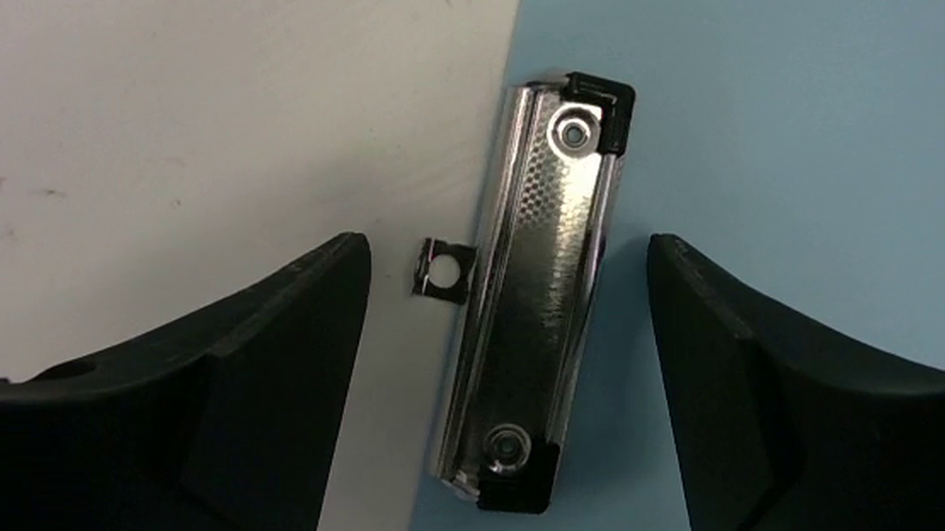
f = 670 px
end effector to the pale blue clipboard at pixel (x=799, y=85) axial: 3.1 cm.
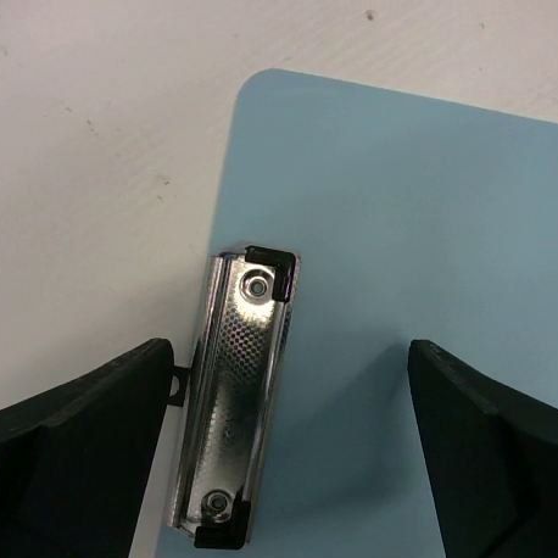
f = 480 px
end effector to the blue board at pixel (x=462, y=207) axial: 3.9 cm.
